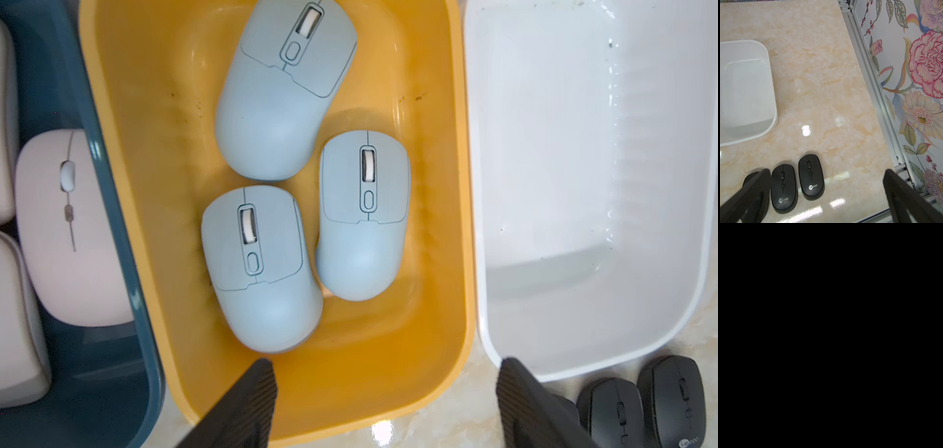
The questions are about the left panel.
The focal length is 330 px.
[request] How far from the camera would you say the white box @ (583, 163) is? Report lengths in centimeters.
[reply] Roughly 23.8 centimeters.
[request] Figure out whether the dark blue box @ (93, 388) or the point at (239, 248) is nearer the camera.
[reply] The point at (239, 248).
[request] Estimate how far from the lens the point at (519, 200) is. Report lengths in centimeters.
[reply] Roughly 24.1 centimeters.
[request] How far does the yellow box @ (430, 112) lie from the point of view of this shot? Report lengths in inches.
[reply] Roughly 7.4 inches.
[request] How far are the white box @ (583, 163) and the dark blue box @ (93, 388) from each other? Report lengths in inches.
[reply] Roughly 14.7 inches.
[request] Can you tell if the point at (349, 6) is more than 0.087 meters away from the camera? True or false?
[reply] True.
